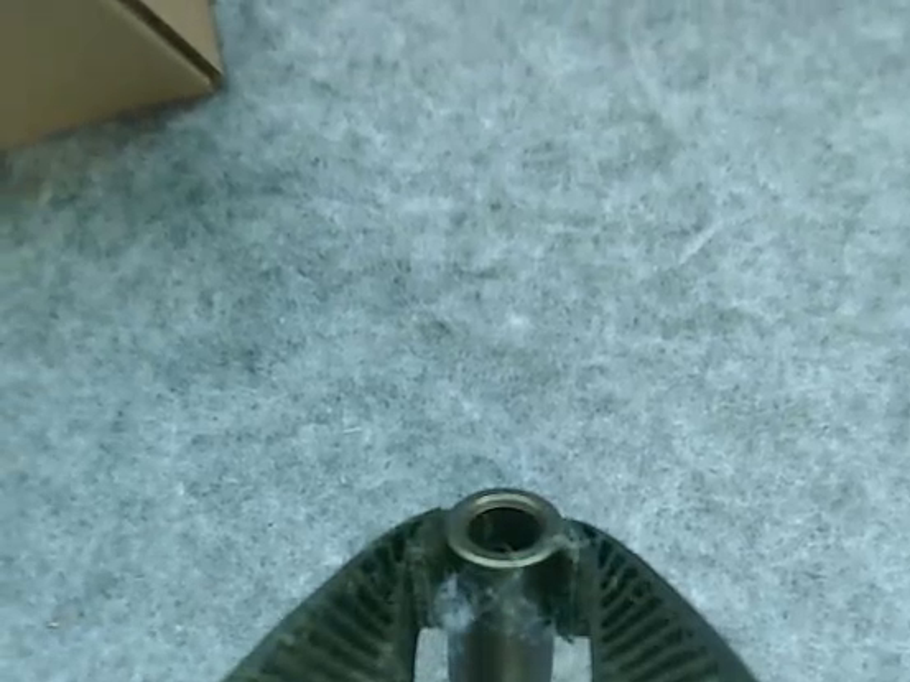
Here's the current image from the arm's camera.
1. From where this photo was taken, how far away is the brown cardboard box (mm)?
149
